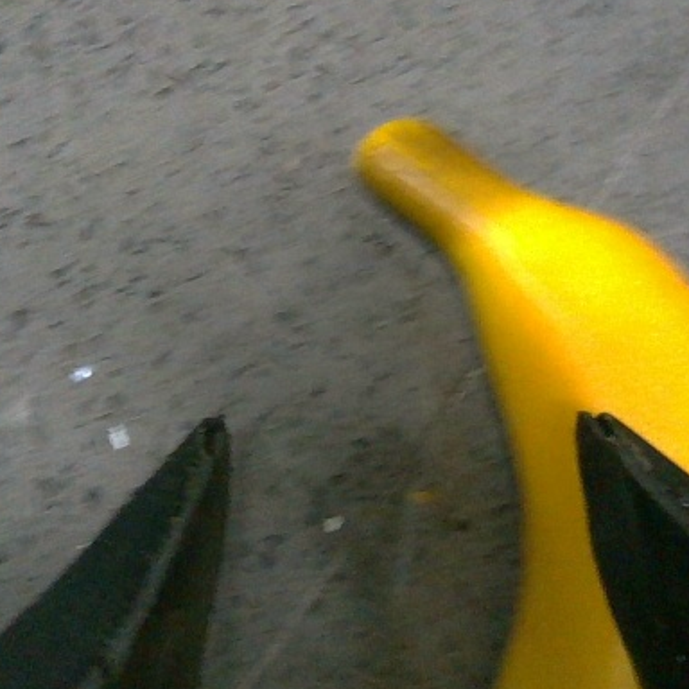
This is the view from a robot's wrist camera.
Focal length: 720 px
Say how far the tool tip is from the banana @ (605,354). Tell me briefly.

Straight-line range from the fingertips to the banana @ (605,354): 1.6 inches.

